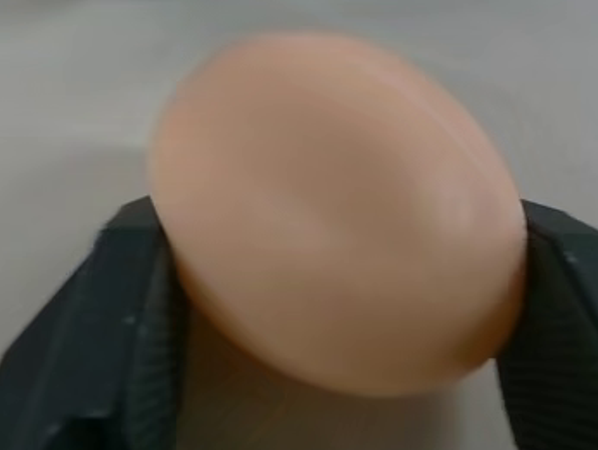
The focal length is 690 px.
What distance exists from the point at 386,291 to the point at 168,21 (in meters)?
0.078

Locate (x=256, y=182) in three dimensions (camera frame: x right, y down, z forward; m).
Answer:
(-0.005, -0.005, 0.076)

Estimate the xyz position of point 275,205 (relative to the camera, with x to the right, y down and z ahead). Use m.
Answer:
(-0.003, -0.002, 0.075)

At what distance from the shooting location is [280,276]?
74 millimetres

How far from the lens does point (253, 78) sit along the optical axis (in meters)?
0.080

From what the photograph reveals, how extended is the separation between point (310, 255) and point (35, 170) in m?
0.050

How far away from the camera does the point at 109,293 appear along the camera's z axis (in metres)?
0.069

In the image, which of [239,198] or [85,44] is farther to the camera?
[85,44]

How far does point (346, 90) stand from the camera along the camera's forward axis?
78 millimetres

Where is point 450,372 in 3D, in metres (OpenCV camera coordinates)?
(0.017, 0.016, 0.077)

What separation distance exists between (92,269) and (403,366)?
34 mm

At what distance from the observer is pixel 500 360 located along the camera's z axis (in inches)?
3.53

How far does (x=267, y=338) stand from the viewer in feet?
0.248

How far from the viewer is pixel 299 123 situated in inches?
3.03

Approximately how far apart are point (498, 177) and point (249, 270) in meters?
0.031

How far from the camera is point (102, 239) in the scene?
7.7 cm

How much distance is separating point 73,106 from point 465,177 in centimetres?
6.5

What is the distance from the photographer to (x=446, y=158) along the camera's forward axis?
7.7 centimetres

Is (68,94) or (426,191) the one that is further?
(68,94)

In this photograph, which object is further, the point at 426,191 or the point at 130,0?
the point at 130,0

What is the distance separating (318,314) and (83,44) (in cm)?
7.3
